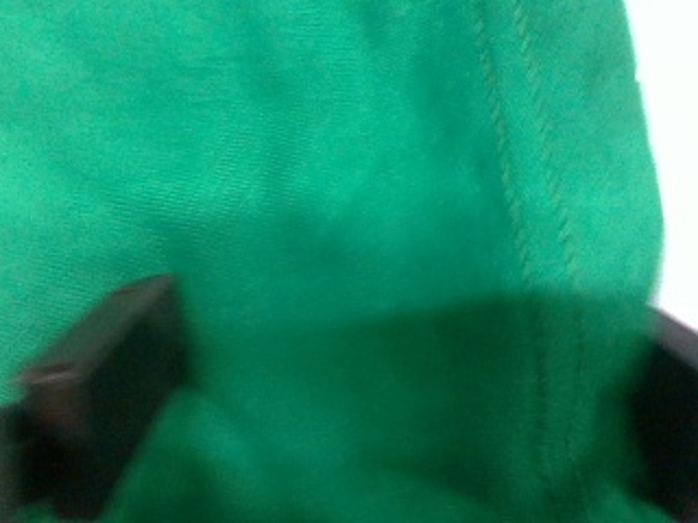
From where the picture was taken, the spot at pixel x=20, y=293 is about 7.7 cm away.
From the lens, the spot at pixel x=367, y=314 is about 8.0 cm away.
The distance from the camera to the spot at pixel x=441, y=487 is 8.1 cm.
